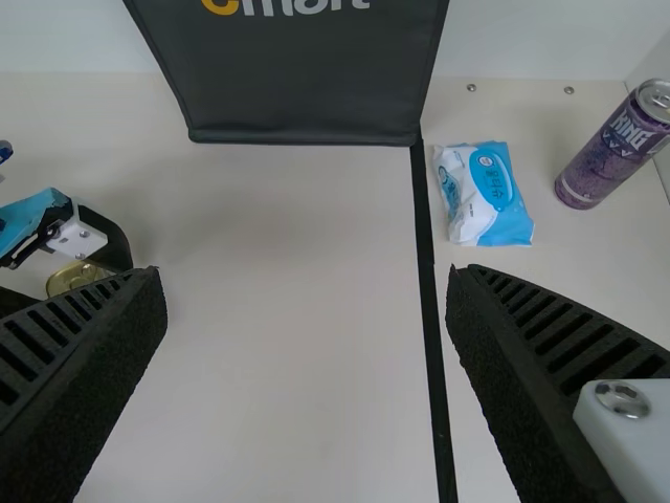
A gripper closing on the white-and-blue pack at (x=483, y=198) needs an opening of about 81 millimetres.
